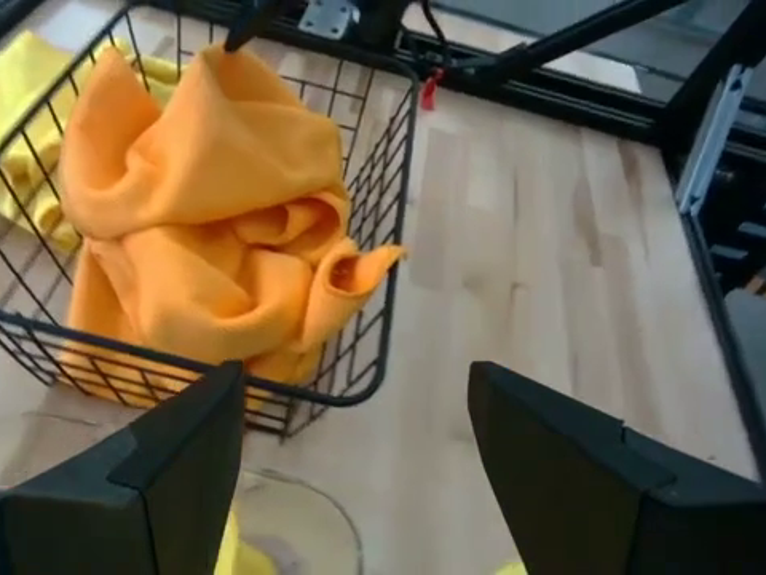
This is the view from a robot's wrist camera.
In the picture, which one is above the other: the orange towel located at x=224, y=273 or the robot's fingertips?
the orange towel located at x=224, y=273

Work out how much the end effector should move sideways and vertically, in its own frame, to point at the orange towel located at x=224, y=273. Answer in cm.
left by 6.2 centimeters, then down by 3.7 centimeters

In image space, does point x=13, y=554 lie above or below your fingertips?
below

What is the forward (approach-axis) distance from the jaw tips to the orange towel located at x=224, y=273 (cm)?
around 19.0 centimeters

